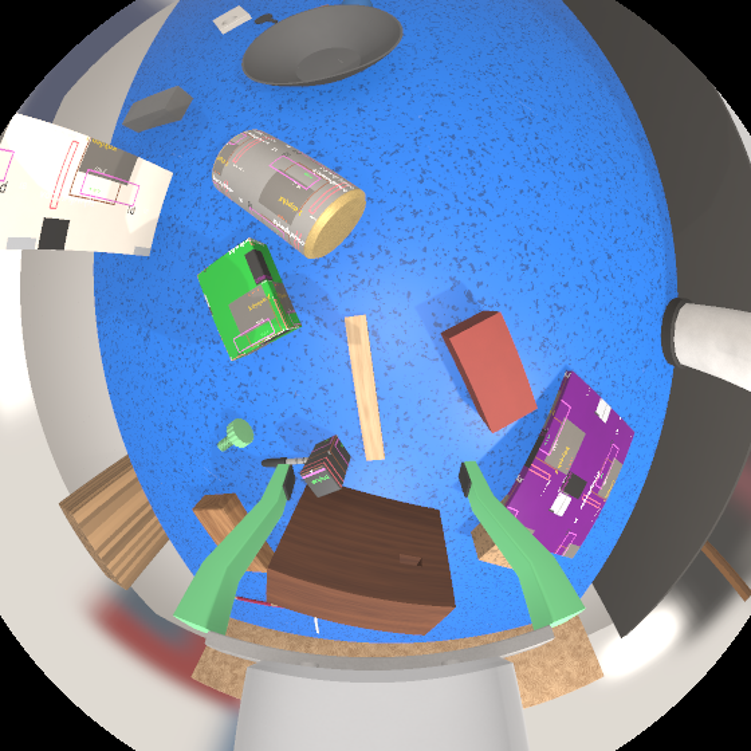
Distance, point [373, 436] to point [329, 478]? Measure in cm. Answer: 6.2
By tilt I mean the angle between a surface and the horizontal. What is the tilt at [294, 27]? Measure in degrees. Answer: 50
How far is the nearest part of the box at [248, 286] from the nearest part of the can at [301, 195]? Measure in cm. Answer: 1.5
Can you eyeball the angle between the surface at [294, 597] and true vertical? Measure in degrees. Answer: 90
